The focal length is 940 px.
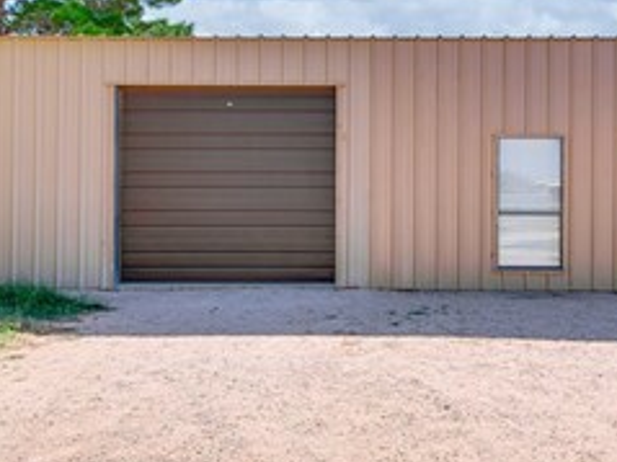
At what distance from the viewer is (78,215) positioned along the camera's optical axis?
11.3 metres

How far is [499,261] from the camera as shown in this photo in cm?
1072

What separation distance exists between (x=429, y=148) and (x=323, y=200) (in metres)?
1.46

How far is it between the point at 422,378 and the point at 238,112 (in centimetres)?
586

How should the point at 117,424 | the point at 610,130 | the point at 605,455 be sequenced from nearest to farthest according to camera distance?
the point at 605,455 → the point at 117,424 → the point at 610,130

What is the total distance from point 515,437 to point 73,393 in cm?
287

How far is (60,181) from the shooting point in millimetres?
11311

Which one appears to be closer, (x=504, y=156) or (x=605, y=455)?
(x=605, y=455)

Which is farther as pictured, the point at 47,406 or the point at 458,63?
the point at 458,63

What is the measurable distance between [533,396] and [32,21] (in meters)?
15.7

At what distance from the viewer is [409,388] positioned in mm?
6161

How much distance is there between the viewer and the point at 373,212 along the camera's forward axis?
1088cm

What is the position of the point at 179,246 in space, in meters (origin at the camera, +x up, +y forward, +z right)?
(-0.18, 11.65, -1.54)

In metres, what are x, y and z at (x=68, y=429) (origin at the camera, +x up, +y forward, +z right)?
(-1.09, 5.39, -1.30)

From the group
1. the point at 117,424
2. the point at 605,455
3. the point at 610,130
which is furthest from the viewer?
the point at 610,130

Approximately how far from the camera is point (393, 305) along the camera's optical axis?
972cm

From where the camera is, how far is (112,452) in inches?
195

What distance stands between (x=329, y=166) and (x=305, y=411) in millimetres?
5936

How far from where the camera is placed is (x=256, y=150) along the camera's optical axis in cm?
1146

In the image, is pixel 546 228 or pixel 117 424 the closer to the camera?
pixel 117 424

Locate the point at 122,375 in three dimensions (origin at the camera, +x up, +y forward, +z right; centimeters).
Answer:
(-99, 674, -127)

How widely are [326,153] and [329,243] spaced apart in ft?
3.57

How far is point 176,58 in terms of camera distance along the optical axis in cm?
1119
